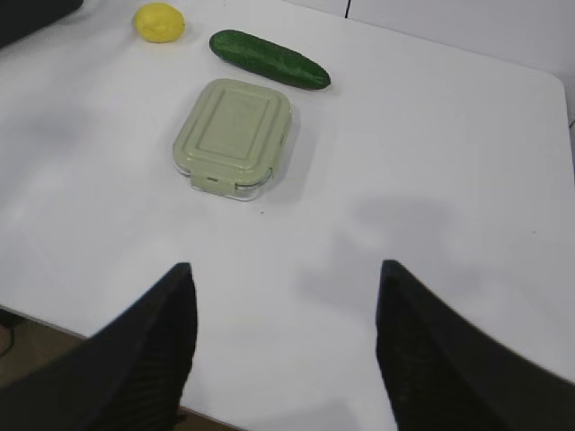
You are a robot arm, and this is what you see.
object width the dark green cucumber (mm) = 43
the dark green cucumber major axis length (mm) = 174
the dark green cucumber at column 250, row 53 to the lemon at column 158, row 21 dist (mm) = 134
